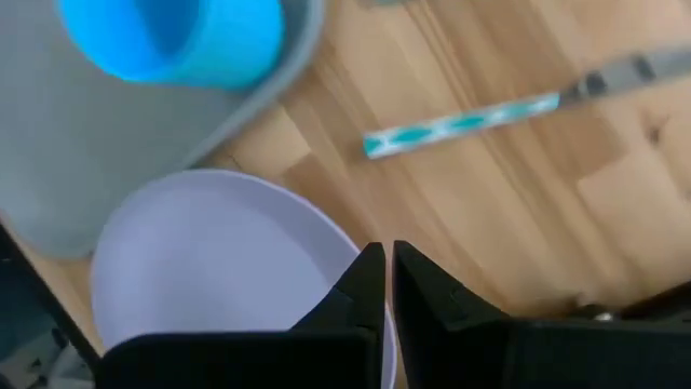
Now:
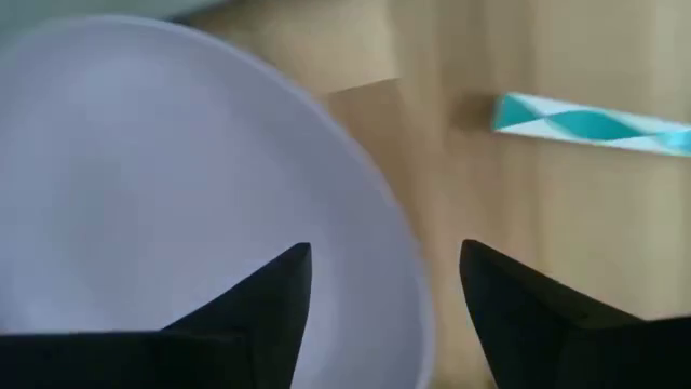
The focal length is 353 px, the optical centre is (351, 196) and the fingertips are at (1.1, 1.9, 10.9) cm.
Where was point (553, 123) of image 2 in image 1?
[393, 142]
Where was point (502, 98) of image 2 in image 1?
[363, 139]
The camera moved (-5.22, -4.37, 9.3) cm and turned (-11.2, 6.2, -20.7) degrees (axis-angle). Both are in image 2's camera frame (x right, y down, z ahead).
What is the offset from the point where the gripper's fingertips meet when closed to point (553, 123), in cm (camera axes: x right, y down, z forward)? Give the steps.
In image 1: (393, 142)
Lens distortion: small
With the camera's turn undone = (393, 142) rotated by (11.2, -6.2, 20.7) degrees = (386, 83)
Parallax in x = 386 - 553 = -167 px
Pixels from centre = 386 - 351 = 35 px
Depth = (focal length * move right - pixels from centre * move ahead) / parallax = (353 * (-5.22) - 35 * 9.3) / (-167) = (-1842.66 - 325.5) / (-167) = -2168.16 / (-167) = 13.0 cm
Right of the camera = (x - centre x) * depth / focal length = (553 - 351) * 13.0 / 353 = 7.4 cm
Down from the camera = (y - centre y) * depth / focal length = (123 - 196) * 13.0 / 353 = -2.7 cm
Offset = (right, down, depth) - fingertips = (7.4, -2.7, 13.0) - (1.1, 1.9, 10.9) = (6.3, -4.6, 2.1) cm
Between the fingers? no
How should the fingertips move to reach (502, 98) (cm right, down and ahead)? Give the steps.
In image 1: (363, 139)
Lens distortion: small
With the camera's turn undone = (363, 139) rotated by (11.2, -6.2, 20.7) degrees = (358, 68)
Parallax in x = 358 - 502 = -144 px
Pixels from centre = 358 - 351 = 7 px
Depth = (focal length * move right - pixels from centre * move ahead) / parallax = (353 * (-5.22) - 7 * 9.3) / (-144) = (-1842.66 - 65.1) / (-144) = -1907.76 / (-144) = 13.2 cm
Right of the camera = (x - centre x) * depth / focal length = (502 - 351) * 13.2 / 353 = 5.6 cm
Down from the camera = (y - centre y) * depth / focal length = (98 - 196) * 13.2 / 353 = -3.7 cm
Offset = (right, down, depth) - fingertips = (5.6, -3.7, 13.2) - (1.1, 1.9, 10.9) = (4.5, -5.6, 2.3) cm
Between the fingers? no
